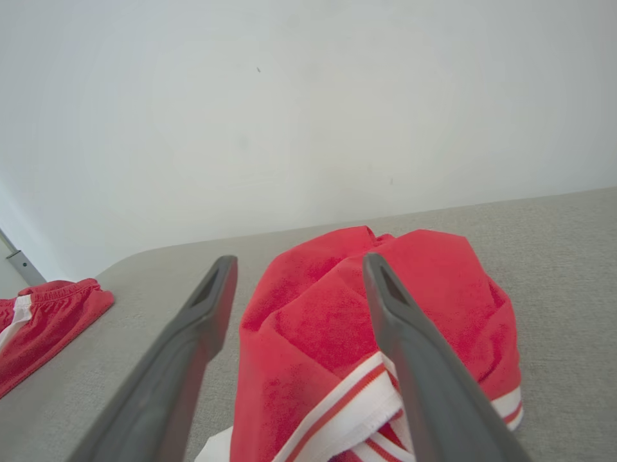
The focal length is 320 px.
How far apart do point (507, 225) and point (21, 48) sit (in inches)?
40.56

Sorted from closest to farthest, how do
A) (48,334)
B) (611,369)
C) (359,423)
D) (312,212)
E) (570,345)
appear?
(359,423) < (611,369) < (570,345) < (48,334) < (312,212)

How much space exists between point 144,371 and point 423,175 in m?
0.57

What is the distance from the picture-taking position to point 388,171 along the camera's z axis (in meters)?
0.59

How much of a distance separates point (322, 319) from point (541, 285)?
0.19 meters

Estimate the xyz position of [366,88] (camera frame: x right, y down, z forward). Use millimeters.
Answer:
(95, -235, 539)

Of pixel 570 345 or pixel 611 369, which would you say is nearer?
pixel 611 369

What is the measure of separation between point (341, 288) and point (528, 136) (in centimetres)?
46.8

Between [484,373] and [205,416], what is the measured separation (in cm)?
20.3

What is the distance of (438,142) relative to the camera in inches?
21.27

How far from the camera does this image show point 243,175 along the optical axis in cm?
68.9

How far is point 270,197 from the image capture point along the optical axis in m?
0.69

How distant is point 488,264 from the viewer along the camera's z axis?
11.48 inches

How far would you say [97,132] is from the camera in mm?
761

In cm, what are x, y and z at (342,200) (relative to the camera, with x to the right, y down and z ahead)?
(6.9, -6.1, 64.1)

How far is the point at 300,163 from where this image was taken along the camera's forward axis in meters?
0.63

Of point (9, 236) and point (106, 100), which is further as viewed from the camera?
point (9, 236)

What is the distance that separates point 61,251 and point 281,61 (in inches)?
38.92

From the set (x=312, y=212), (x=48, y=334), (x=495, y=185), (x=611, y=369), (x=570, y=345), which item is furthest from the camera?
(x=312, y=212)

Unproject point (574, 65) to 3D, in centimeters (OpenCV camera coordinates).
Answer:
(36.8, -23.0, 43.8)

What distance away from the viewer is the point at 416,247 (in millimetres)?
272

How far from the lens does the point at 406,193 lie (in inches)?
23.44

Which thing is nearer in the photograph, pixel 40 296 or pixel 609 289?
pixel 609 289
